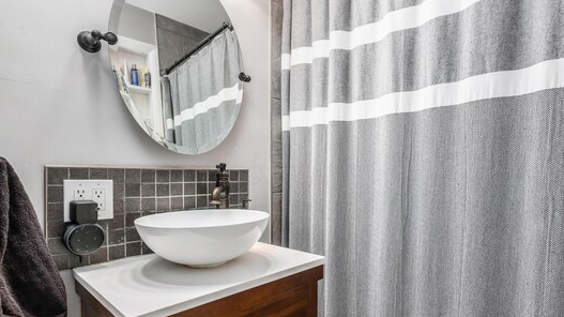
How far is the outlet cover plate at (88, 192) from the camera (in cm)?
91.2
